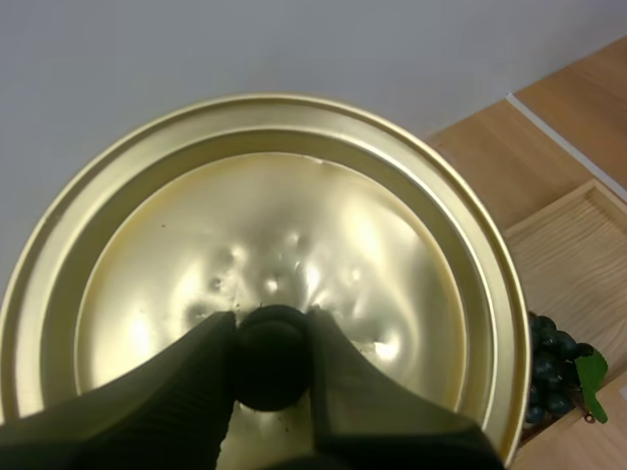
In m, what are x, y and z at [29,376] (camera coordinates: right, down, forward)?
(-0.095, 0.047, 0.132)

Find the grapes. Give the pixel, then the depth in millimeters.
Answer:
(551, 372), 292 millimeters

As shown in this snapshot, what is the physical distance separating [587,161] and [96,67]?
0.501 meters

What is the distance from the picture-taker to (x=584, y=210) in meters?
0.415

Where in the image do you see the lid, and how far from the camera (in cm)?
[321, 238], 15.4 cm

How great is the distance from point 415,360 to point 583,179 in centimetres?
41.6

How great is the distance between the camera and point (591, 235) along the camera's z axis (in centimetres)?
40.1

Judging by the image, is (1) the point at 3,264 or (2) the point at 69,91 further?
(1) the point at 3,264

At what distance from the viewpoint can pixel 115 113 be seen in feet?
0.800

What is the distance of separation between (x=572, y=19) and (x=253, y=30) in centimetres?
40.7

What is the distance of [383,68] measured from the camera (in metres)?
0.343

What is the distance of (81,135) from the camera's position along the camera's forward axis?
0.800 ft

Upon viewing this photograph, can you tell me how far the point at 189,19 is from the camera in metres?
0.222

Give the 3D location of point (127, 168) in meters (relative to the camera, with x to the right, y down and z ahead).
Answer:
(-0.069, -0.025, 0.146)

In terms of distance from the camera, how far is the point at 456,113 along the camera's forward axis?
477 millimetres

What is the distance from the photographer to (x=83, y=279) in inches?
5.73

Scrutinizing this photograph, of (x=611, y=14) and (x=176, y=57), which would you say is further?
(x=611, y=14)

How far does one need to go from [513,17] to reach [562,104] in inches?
6.84
